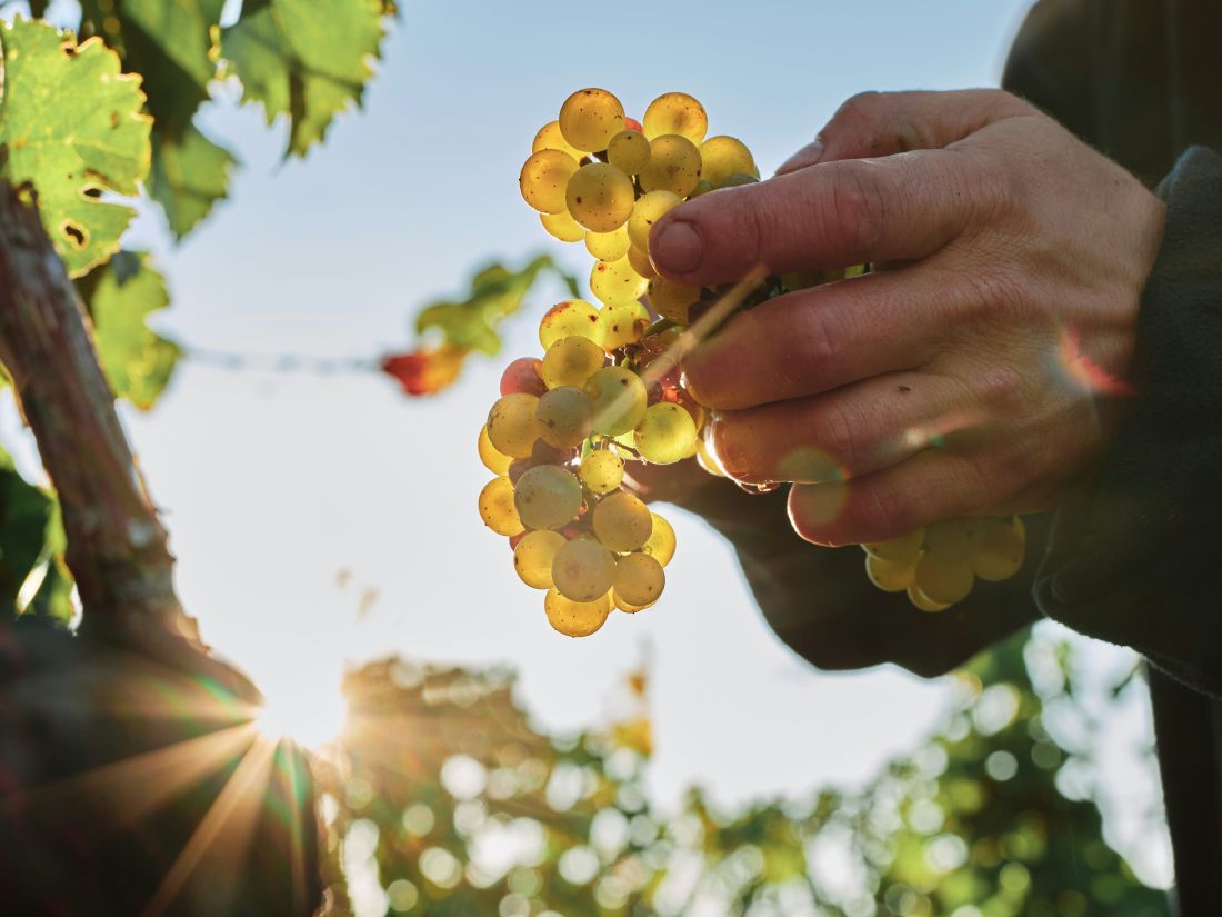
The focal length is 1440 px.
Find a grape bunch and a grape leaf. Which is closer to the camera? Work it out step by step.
Grape bunch: pixel (640, 376), depth ≈ 35.2 cm
Grape leaf: pixel (487, 305), depth ≈ 78.1 cm
Depths: 35.2 < 78.1
Closer: grape bunch
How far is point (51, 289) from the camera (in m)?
0.29
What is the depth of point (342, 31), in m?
0.49
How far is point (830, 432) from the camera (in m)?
0.34
